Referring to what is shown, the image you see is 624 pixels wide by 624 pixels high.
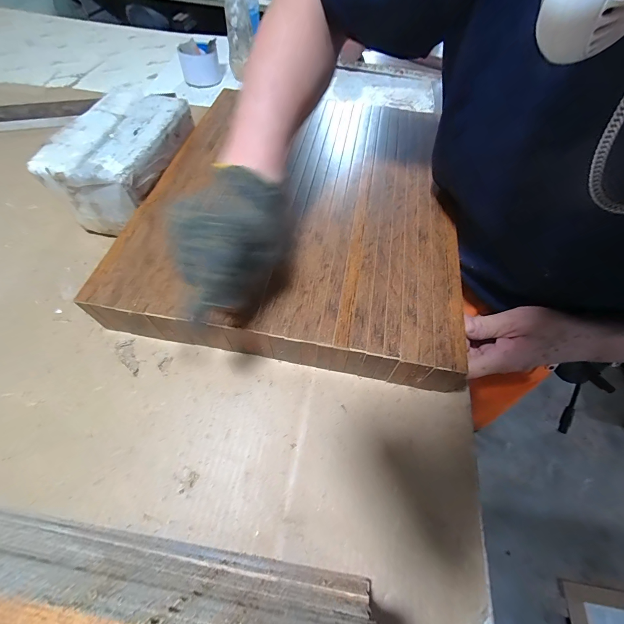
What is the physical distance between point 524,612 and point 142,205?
1.358m

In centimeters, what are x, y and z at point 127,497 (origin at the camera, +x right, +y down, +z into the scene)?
(-16.4, 16.4, 26.4)

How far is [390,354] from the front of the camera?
275 mm

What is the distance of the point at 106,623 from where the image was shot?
12.4 centimetres

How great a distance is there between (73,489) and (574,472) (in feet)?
4.845

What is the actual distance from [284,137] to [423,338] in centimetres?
23.3

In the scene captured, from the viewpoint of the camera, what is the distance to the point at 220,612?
0.149 m

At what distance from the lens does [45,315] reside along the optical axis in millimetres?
356

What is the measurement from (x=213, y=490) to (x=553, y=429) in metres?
1.353

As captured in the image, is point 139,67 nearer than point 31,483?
No

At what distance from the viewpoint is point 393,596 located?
0.763 ft

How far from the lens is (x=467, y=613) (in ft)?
0.742

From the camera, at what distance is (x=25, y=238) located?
0.418 m

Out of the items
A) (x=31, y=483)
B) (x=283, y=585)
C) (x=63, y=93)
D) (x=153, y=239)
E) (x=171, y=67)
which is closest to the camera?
(x=283, y=585)

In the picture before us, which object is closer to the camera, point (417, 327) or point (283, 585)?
point (283, 585)

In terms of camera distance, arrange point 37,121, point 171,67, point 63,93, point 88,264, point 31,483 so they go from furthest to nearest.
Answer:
point 171,67, point 63,93, point 37,121, point 88,264, point 31,483

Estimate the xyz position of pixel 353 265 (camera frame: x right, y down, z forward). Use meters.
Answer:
(0.046, -0.052, 0.331)

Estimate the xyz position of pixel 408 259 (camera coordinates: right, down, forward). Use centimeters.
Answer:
(10.8, -5.9, 33.6)

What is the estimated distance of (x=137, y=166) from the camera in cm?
36.1

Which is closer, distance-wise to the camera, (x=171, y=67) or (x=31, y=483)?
(x=31, y=483)

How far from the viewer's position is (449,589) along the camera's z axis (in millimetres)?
232

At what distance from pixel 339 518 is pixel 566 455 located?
1.296m

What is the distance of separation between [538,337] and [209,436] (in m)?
0.326
